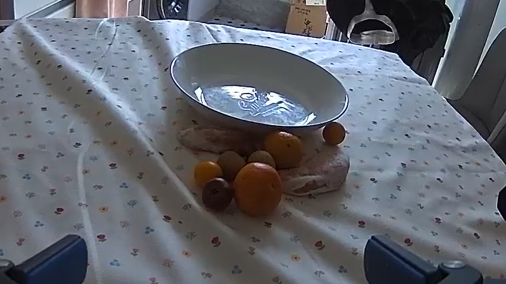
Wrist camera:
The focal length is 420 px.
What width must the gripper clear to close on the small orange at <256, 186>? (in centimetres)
3.9 centimetres
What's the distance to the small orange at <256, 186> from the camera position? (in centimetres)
33.1 centimetres
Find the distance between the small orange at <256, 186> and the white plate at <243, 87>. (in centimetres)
21.7 centimetres
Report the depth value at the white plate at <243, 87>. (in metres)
0.522 metres
